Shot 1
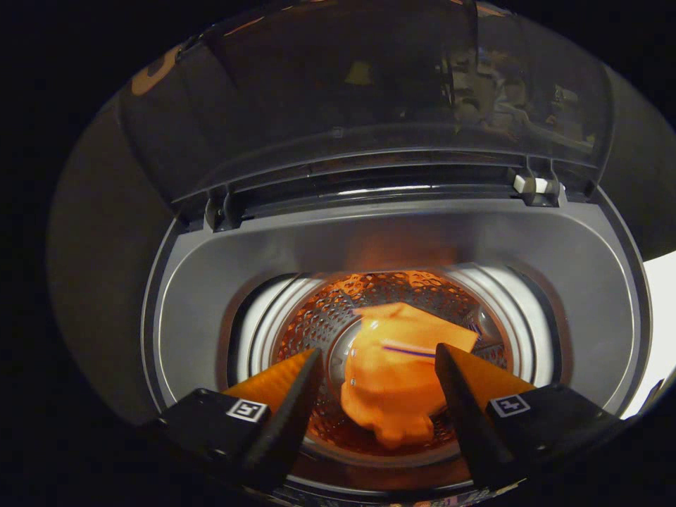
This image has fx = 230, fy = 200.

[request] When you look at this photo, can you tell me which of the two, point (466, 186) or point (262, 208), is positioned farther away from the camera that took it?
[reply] point (262, 208)
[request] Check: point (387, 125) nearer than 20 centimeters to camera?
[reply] yes
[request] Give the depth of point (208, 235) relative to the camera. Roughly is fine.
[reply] 17 centimeters
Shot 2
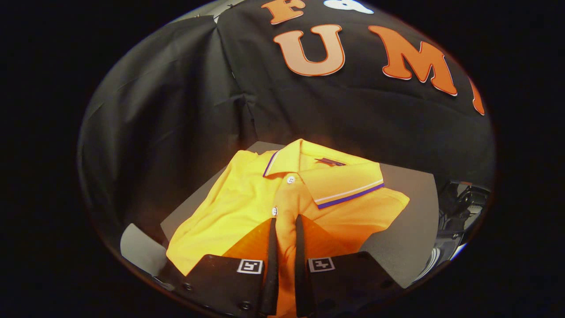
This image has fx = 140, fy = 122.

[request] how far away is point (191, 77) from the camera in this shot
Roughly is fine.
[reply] 40 centimeters
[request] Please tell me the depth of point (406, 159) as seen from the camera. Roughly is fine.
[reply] 52 centimeters
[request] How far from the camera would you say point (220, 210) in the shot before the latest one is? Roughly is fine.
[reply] 17 centimeters
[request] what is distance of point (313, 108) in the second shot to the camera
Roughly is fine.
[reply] 64 centimeters
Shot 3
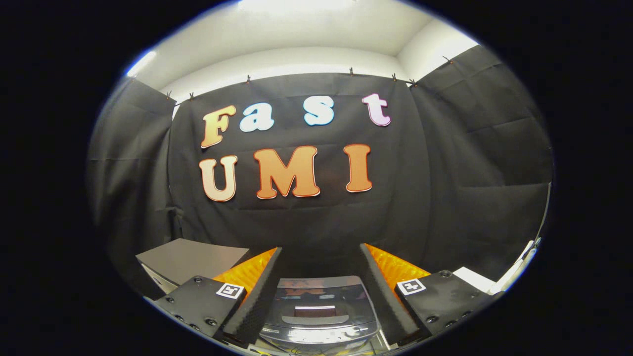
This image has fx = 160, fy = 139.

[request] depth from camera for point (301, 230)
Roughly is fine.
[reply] 89 centimeters
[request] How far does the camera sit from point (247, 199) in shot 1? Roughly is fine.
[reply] 19 centimeters
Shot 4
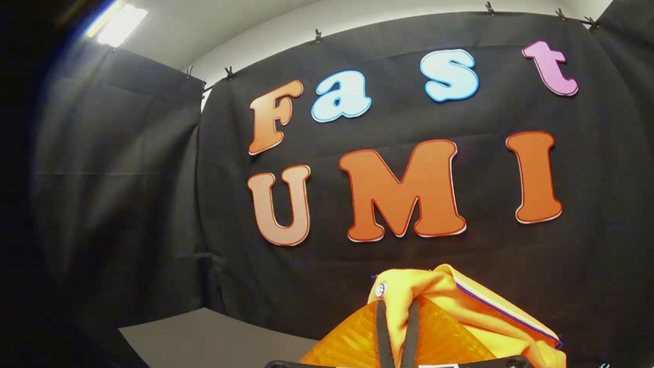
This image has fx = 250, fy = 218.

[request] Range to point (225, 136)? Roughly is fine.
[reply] 113 centimeters
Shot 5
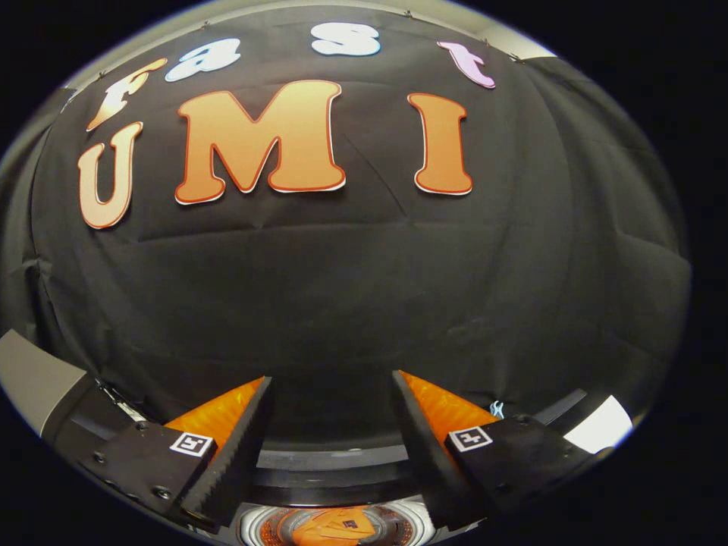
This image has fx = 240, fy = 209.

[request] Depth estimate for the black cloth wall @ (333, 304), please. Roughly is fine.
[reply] 54 centimeters
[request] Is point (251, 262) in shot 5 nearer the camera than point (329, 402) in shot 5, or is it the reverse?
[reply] point (251, 262) in shot 5
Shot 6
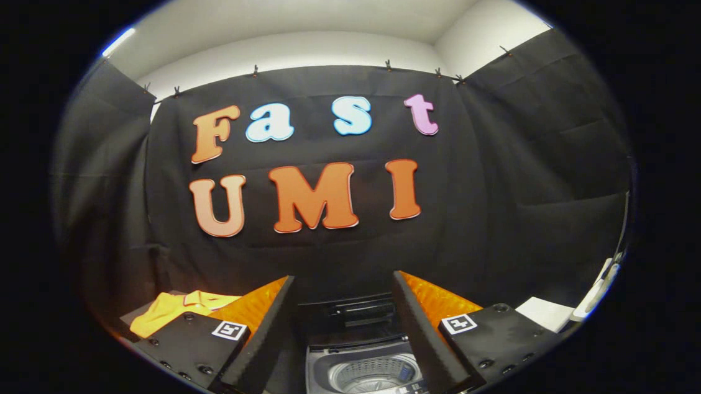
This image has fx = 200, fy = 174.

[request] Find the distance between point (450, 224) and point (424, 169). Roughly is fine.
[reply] 37 centimeters
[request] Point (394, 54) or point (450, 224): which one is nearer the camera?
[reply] point (450, 224)
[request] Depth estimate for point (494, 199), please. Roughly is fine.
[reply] 94 centimeters
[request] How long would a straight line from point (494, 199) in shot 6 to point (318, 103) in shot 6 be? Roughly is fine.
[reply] 116 centimeters
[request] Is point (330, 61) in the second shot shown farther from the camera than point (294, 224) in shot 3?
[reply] no
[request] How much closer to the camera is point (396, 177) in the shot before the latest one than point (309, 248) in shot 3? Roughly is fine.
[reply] 40 centimeters
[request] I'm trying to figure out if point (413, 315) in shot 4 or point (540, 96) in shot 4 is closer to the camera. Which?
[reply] point (413, 315) in shot 4
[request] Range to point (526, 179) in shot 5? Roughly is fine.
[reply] 55 centimeters
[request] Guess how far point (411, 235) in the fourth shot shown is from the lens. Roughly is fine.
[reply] 70 centimeters
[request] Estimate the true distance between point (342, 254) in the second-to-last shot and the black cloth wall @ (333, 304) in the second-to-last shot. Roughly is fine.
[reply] 13 centimeters
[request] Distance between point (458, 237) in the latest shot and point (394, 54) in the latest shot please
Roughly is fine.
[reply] 157 centimeters
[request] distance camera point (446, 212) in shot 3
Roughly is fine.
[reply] 79 centimeters
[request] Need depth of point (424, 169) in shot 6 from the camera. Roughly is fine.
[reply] 98 centimeters
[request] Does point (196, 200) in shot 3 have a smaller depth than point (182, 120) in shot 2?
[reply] no
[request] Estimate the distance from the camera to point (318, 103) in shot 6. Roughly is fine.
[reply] 92 centimeters
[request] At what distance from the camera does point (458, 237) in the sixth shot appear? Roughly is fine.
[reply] 99 centimeters
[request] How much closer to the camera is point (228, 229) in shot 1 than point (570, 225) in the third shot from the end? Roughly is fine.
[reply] 30 centimeters
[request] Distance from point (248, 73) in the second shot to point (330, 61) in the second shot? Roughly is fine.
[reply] 42 centimeters
